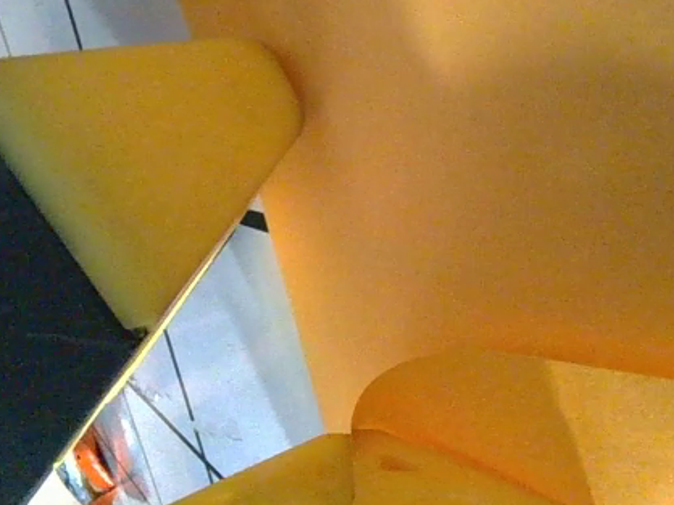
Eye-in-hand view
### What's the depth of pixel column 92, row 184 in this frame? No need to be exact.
About 0.07 m.

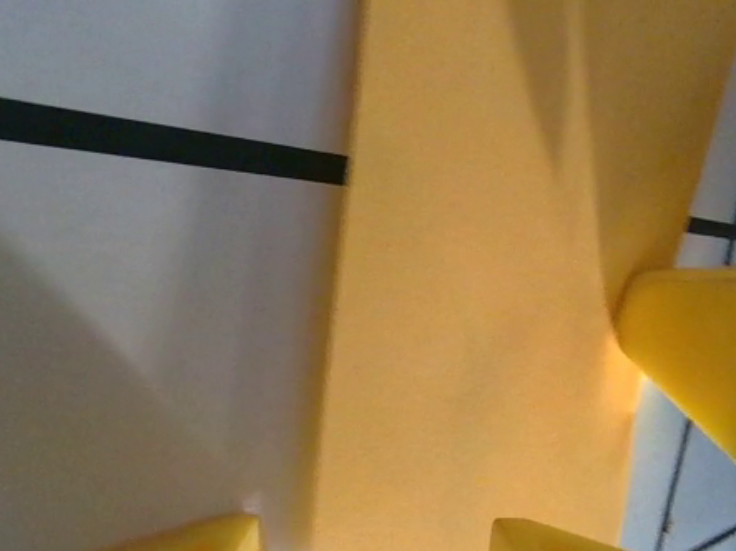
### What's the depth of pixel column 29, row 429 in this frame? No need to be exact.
About 0.07 m.

